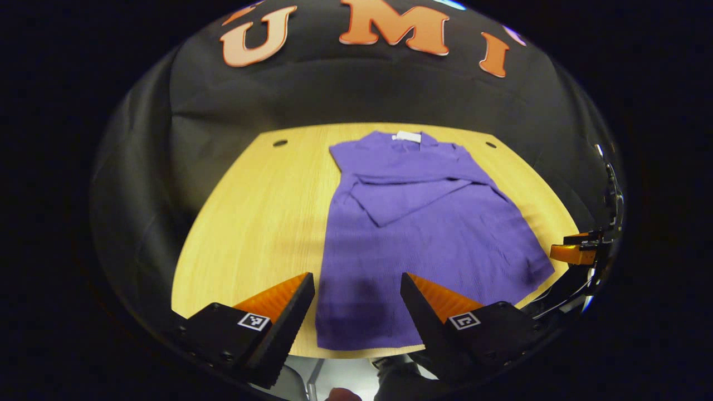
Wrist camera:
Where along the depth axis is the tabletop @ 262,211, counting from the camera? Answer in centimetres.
30.5cm
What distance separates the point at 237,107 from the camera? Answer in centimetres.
47.3cm
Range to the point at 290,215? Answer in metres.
0.297m
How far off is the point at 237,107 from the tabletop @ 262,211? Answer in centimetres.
54.4cm
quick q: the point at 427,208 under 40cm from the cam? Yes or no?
yes
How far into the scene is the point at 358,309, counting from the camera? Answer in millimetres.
171mm
